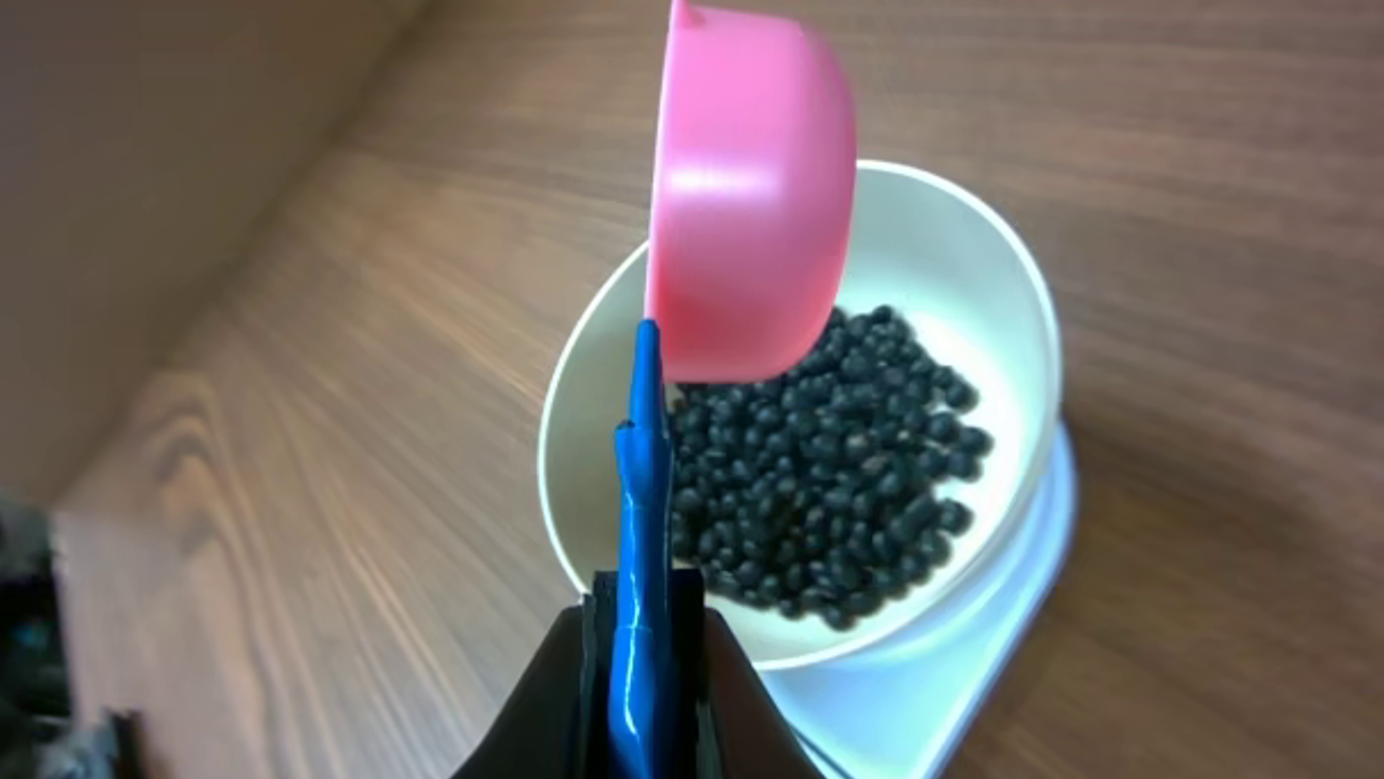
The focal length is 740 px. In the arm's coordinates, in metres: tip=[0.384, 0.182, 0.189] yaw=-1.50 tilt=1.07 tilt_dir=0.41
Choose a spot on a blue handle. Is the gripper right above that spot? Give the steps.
Blue handle: at (640, 681)
Spot straight below the gripper: (950, 746)
Error right in the image: about 0.013 m (measured parallel to the ground, though from here the point appears left of the landing spot)
Error up in the image: about -0.007 m (measured parallel to the ground, though from here the point appears above the landing spot)
Image right, in the arm's axes = (cos(yaw), sin(yaw)) = (cos(-1.50), sin(-1.50)) = (0.071, -0.997)
Image up, in the arm's axes = (-sin(yaw), cos(yaw)) = (0.997, 0.071)
Move = error right * image right + error up * image up = 0.013 * (0.071, -0.997) + (-0.007) * (0.997, 0.071) = (-0.006, -0.013) m
New position = tip + move = (0.384, 0.182) + (-0.006, -0.013) = (0.378, 0.169) m
Distance to move = sqrt((-0.006)^2 + (-0.013)^2) = 0.014 m
Lined up (within 0.02 m)? 0.014 < 0.02, so yes
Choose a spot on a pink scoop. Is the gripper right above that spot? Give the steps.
Pink scoop: at (757, 115)
Spot straight below the gripper: (950, 746)
Error right in the image: about 0.026 m (measured parallel to the ground, though from here the point appears left of the landing spot)
Error up in the image: about 0.075 m
Image right, in the arm's axes = (cos(yaw), sin(yaw)) = (cos(-1.50), sin(-1.50)) = (0.071, -0.997)
Image up, in the arm's axes = (-sin(yaw), cos(yaw)) = (0.997, 0.071)
Move = error right * image right + error up * image up = 0.026 * (0.071, -0.997) + 0.075 * (0.997, 0.071) = (0.077, -0.021) m
New position = tip + move = (0.384, 0.182) + (0.077, -0.021) = (0.461, 0.161) m
Distance to move = sqrt(0.077^2 + (-0.021)^2) = 0.080 m
Lined up (within 0.02 m)? 0.080 >= 0.02, so no
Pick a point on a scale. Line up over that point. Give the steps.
Scale: at (878, 709)
Spot straight below the gripper: (950, 746)
Error right in the image: about -0.019 m
Error up in the image: about 0.012 m
Image right, in the arm's axes = (cos(yaw), sin(yaw)) = (cos(-1.50), sin(-1.50)) = (0.071, -0.997)
Image up, in the arm's axes = (-sin(yaw), cos(yaw)) = (0.997, 0.071)
Move = error right * image right + error up * image up = -0.019 * (0.071, -0.997) + 0.012 * (0.997, 0.071) = (0.011, 0.020) m
New position = tip + move = (0.384, 0.182) + (0.011, 0.020) = (0.395, 0.202) m
Distance to move = sqrt(0.011^2 + 0.020^2) = 0.023 m
Lined up already (within 0.02 m)? 0.023 >= 0.02, so no
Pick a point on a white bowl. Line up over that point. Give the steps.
White bowl: at (939, 261)
Spot straight below the gripper: (950, 746)
Error right in the image: about 0.036 m
Error up in the image: about 0.138 m
Image right, in the arm's axes = (cos(yaw), sin(yaw)) = (cos(-1.50), sin(-1.50)) = (0.071, -0.997)
Image up, in the arm's axes = (-sin(yaw), cos(yaw)) = (0.997, 0.071)
Move = error right * image right + error up * image up = 0.036 * (0.071, -0.997) + 0.138 * (0.997, 0.071) = (0.140, -0.026) m
New position = tip + move = (0.384, 0.182) + (0.140, -0.026) = (0.524, 0.156) m
Distance to move = sqrt(0.140^2 + (-0.026)^2) = 0.142 m
Lined up already (within 0.02 m)? 0.142 >= 0.02, so no
